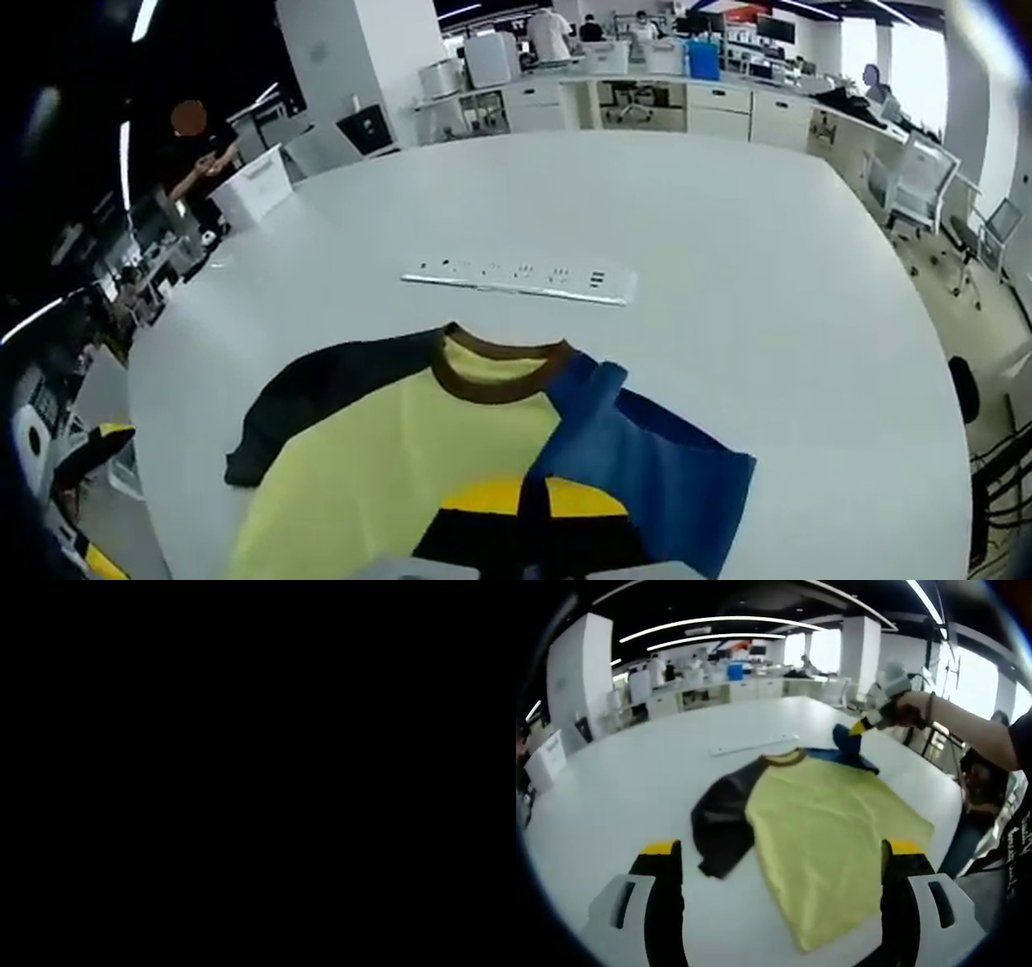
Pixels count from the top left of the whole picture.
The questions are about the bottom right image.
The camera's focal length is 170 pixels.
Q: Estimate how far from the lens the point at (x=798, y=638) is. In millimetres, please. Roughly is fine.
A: 5145 millimetres.
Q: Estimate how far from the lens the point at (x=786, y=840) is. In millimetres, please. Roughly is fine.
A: 265 millimetres.
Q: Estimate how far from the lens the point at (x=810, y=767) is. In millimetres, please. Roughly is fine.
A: 438 millimetres.
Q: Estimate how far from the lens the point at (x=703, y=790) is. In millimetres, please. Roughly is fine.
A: 354 millimetres.
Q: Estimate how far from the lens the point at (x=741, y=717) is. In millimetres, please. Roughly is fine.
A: 742 millimetres.
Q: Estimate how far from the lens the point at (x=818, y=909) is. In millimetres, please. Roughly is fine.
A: 169 millimetres.
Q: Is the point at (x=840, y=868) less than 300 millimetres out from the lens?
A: Yes.
